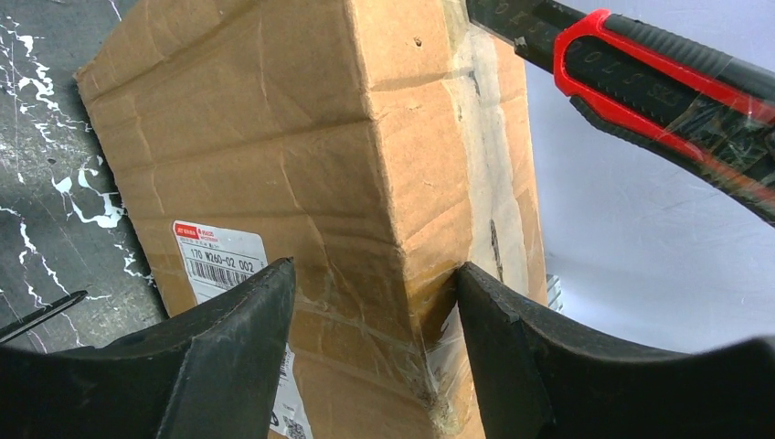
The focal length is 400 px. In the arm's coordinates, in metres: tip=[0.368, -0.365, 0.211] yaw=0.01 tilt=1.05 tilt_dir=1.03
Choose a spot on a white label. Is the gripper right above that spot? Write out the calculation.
White label: at (221, 251)
Where the gripper would land: (373, 270)
Offset right in the picture ≈ -0.030 m
Offset up in the picture ≈ 0.002 m
Picture right, in the arm's axes = (cos(yaw), sin(yaw)) = (cos(0.01), sin(0.01)) = (1.000, 0.010)
Picture up, in the arm's axes = (-sin(yaw), cos(yaw)) = (-0.010, 1.000)
Move = offset right × picture right + offset up × picture up = -0.030 × (1.000, 0.010) + 0.002 × (-0.010, 1.000) = (-0.030, 0.002) m
Goal = tip + move = (0.368, -0.365) + (-0.030, 0.002) = (0.338, -0.363) m
Distance to move = √((-0.030)² + 0.002²) = 0.030 m
Lined up (within 0.02 m)? 0.030 ≥ 0.02, so no
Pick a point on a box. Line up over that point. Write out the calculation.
Box: at (311, 123)
Where the gripper would land: (373, 270)
Offset right in the picture ≈ -0.033 m
Offset up in the picture ≈ 0.049 m
Picture right, in the arm's axes = (cos(yaw), sin(yaw)) = (cos(0.01), sin(0.01)) = (1.000, 0.010)
Picture up, in the arm's axes = (-sin(yaw), cos(yaw)) = (-0.010, 1.000)
Move = offset right × picture right + offset up × picture up = -0.033 × (1.000, 0.010) + 0.049 × (-0.010, 1.000) = (-0.033, 0.049) m
Goal = tip + move = (0.368, -0.365) + (-0.033, 0.049) = (0.335, -0.316) m
Distance to move = √((-0.033)² + 0.049²) = 0.059 m
Already lined up (within 0.02 m)? 0.059 ≥ 0.02, so no
